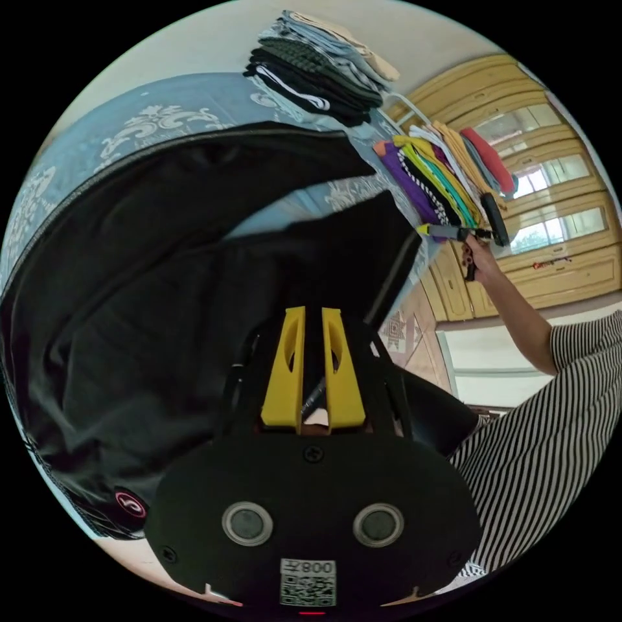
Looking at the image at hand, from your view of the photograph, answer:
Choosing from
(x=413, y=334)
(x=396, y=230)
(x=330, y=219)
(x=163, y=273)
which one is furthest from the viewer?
(x=413, y=334)

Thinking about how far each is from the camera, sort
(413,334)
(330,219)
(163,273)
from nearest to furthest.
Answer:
1. (163,273)
2. (330,219)
3. (413,334)

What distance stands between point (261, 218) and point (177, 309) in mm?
181

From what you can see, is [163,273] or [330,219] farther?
[330,219]

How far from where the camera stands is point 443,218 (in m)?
0.506

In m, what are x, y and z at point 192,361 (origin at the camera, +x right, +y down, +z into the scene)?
(-0.139, 0.053, 0.179)

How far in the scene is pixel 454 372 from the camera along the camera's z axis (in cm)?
192.2

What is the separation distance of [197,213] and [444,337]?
2275 mm

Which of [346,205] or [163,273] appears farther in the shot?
[346,205]

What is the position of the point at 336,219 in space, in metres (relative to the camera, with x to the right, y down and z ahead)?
(0.045, -0.188, 0.327)

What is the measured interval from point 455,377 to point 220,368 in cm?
282.6

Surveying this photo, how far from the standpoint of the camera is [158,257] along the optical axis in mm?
166

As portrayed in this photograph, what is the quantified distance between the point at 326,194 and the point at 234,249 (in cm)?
24.2

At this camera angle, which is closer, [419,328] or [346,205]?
[346,205]

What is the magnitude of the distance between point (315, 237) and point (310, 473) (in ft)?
0.988

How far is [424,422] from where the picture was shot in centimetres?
28.7

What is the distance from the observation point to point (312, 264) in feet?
0.886

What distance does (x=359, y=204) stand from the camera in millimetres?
375

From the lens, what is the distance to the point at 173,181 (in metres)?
0.177

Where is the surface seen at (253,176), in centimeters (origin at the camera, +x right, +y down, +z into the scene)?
(-10.2, -23.7, 24.6)

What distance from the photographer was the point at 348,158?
0.385m

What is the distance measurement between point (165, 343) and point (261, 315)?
12.2cm

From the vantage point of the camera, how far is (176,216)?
0.182m
